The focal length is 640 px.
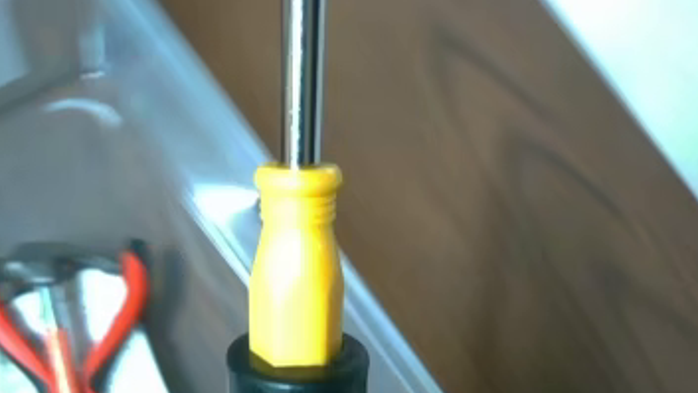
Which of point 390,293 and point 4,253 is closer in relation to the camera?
point 4,253

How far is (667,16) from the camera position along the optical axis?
424 millimetres

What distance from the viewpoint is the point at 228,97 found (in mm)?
398

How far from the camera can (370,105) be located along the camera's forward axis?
428mm

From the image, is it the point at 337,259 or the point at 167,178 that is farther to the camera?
the point at 167,178

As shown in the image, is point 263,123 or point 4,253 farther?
point 263,123

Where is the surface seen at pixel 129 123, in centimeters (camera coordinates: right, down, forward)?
(-13.0, -4.3, 37.1)

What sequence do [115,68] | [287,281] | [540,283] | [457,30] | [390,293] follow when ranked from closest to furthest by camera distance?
[287,281]
[115,68]
[390,293]
[540,283]
[457,30]

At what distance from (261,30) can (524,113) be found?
189 mm

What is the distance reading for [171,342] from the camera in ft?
1.09

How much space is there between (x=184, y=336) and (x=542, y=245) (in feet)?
0.78

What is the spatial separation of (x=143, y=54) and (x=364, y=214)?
0.535ft

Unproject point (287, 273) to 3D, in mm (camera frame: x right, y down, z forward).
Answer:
(-8, 10, 83)

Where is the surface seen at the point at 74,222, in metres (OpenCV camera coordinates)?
(-0.152, 0.014, 0.341)

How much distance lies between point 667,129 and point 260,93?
0.28 m

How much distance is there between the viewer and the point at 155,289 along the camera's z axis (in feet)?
1.12

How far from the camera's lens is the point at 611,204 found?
1.510 feet

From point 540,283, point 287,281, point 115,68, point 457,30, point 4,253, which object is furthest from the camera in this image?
point 457,30

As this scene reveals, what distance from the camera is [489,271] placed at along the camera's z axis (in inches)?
16.22

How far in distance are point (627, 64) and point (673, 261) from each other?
0.14 meters

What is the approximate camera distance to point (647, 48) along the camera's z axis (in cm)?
44.4

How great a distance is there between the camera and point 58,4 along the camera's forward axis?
304 mm

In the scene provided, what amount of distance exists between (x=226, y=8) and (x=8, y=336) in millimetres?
246
